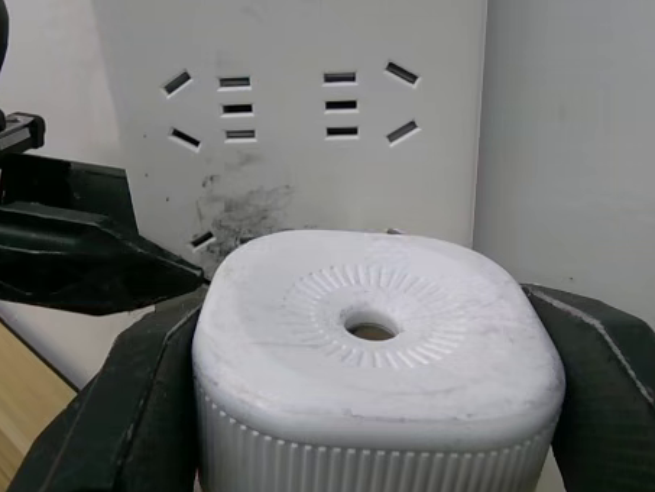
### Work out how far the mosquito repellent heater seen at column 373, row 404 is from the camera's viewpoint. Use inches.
2.7 in

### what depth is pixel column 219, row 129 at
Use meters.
0.124 m

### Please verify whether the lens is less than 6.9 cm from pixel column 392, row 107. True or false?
false

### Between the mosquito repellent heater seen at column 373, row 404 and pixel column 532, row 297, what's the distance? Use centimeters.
4.3 cm

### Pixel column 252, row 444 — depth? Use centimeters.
7.1 cm

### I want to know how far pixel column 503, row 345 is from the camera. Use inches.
3.2 in

